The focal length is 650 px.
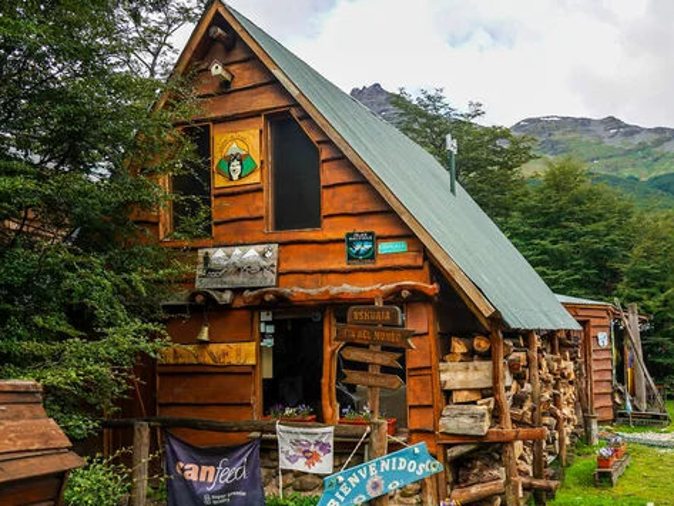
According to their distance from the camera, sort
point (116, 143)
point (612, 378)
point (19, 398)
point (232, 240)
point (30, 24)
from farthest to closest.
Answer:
point (612, 378) > point (232, 240) > point (116, 143) > point (30, 24) > point (19, 398)

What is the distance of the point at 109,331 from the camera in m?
7.82

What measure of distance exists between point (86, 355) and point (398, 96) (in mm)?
38880

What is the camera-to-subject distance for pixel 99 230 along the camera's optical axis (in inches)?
376

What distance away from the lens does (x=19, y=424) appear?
3.92 meters

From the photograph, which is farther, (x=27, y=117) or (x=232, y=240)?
(x=232, y=240)

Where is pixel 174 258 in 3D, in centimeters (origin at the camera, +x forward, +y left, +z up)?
(1112, 282, -10)

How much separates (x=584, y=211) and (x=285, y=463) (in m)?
31.1

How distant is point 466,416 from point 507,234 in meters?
29.3

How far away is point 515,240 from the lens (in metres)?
36.9

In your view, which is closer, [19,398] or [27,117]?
[19,398]

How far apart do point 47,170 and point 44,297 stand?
1.83 meters

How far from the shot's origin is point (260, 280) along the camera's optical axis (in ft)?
35.1

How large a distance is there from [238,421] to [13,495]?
6376 mm

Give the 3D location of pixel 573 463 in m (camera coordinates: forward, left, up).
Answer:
(14.27, -5.18, -4.63)

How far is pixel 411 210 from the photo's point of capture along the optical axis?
975cm

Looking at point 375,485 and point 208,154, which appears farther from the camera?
point 208,154

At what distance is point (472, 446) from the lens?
9.67 m

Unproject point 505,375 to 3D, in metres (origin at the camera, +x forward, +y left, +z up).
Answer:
(10.40, -2.68, -1.96)

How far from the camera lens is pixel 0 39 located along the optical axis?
796 centimetres

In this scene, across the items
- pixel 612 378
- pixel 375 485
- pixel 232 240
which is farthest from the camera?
pixel 612 378

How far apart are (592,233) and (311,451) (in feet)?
97.1

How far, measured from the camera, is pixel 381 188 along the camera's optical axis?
9.85m
